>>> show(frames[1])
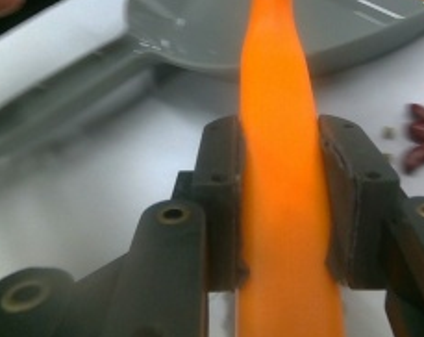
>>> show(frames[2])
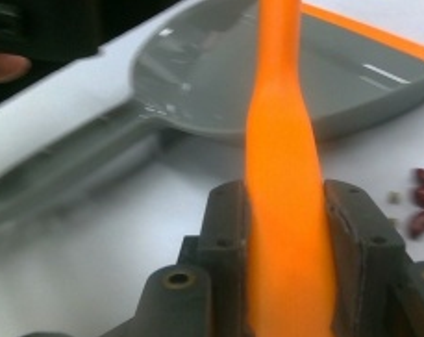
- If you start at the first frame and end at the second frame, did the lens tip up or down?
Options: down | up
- up
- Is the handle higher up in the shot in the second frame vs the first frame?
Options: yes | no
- no
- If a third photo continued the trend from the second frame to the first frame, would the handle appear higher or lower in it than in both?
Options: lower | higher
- higher
